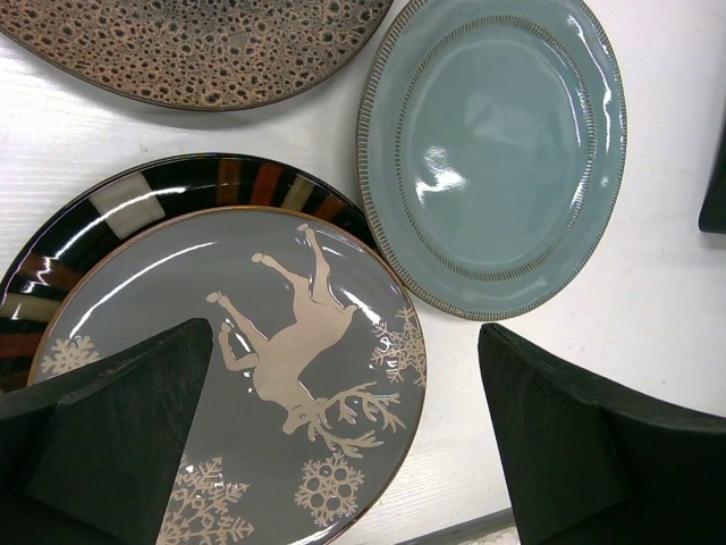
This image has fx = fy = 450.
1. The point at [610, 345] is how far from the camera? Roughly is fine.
Roughly 41 centimeters.
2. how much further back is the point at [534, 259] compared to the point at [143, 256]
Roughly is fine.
Roughly 10 centimeters.
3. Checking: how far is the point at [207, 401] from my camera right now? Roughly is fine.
Roughly 25 centimeters.
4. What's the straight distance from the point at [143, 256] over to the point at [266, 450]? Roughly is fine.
Roughly 13 centimeters.
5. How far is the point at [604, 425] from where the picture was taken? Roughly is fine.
Roughly 7 centimeters.
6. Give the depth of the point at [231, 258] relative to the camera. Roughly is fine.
Roughly 24 centimeters.
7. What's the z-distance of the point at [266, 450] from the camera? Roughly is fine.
Roughly 26 centimeters.
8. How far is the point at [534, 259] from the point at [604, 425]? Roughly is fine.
Roughly 27 centimeters.
